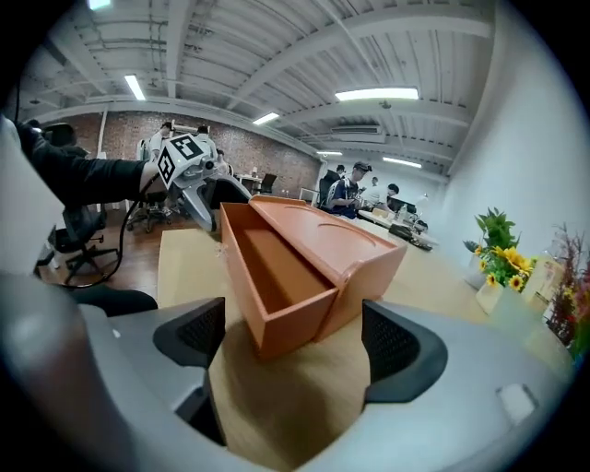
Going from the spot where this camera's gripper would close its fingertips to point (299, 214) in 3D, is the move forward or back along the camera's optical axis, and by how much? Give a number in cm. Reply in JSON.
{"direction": "forward", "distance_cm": 11.5}

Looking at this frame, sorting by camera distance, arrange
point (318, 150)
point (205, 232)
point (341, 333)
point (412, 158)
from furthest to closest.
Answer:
1. point (318, 150)
2. point (412, 158)
3. point (205, 232)
4. point (341, 333)

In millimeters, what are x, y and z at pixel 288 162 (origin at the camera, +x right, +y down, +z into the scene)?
(-231, -3037, 5561)

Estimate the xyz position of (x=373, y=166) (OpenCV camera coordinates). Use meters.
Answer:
(3.000, -2.513, 4.472)

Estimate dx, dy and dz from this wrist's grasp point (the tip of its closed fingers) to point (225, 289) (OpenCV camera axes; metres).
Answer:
(-0.066, 0.008, 0.028)

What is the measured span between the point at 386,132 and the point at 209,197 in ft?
16.19

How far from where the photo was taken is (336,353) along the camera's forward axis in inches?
3.68

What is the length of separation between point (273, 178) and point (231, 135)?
2.26 meters

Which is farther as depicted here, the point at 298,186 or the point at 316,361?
the point at 298,186

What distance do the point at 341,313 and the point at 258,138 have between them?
5991 mm

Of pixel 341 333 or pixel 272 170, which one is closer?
pixel 341 333

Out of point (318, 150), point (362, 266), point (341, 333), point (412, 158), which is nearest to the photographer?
point (362, 266)

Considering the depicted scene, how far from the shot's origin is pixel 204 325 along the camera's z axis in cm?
7.8

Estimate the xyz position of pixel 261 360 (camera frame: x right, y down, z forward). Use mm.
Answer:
(-24, 95, 80)

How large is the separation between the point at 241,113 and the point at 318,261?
5850 mm

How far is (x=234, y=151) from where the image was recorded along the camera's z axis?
14.422 feet

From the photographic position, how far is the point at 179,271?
0.450ft

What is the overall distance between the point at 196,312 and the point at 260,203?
0.19 m

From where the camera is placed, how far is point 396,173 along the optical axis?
159.76 inches

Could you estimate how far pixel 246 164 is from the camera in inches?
191.09

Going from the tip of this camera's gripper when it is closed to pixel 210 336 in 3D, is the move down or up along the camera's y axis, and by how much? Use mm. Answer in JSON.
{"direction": "down", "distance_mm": 28}

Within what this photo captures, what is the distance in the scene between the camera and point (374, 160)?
440.7 centimetres

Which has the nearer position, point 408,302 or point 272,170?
point 408,302

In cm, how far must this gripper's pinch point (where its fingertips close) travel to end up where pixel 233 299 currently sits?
6.0

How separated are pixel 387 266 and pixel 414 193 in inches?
223.43

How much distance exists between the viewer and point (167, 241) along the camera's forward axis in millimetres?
183

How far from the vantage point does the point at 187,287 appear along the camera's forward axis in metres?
0.12
